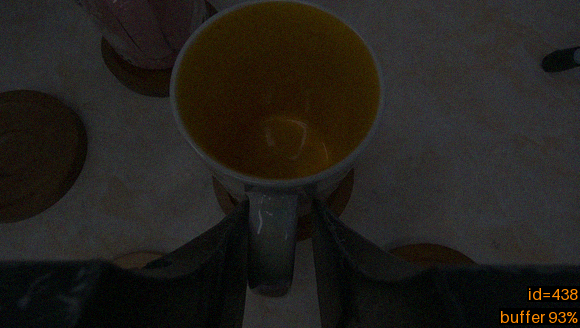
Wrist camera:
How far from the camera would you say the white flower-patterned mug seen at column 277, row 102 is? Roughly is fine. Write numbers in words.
one hundred eighty-four millimetres

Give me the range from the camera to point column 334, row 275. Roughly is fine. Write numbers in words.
eighty-four millimetres

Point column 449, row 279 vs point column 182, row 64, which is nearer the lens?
point column 449, row 279

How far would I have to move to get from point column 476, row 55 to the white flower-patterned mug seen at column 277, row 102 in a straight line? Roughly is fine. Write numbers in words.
two hundred eighteen millimetres

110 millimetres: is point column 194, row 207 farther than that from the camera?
yes

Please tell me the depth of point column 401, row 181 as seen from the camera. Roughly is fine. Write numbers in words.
two hundred forty millimetres

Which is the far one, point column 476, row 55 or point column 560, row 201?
point column 476, row 55

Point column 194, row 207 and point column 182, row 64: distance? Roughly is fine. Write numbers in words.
one hundred thirty-five millimetres

